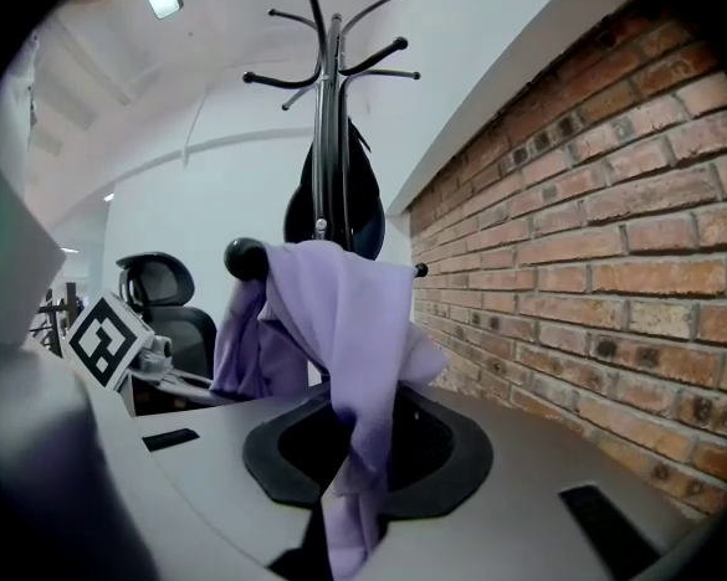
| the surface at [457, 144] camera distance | 41.6 centimeters |
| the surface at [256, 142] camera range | 100.7 centimeters |
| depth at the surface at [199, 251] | 97.3 centimeters |
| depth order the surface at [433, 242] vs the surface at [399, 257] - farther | the surface at [399, 257] |
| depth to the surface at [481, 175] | 42.9 centimeters |
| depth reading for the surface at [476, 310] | 51.5 centimeters |
